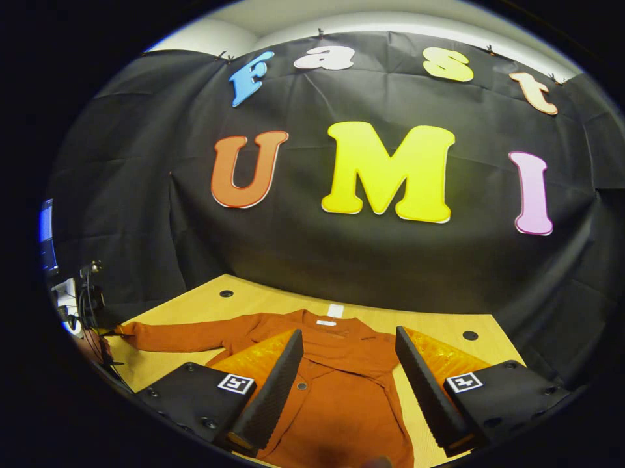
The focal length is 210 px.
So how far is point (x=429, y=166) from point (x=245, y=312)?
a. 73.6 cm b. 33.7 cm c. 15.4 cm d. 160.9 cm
a
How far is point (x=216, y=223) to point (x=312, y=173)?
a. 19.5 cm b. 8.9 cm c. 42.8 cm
c
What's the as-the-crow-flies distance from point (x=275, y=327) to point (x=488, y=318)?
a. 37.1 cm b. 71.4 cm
b
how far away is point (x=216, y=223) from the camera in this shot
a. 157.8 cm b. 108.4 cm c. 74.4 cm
c
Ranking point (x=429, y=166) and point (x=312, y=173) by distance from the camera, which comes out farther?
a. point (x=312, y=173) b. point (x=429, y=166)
a
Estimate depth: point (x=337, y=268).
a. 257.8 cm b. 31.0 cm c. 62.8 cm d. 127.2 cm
c
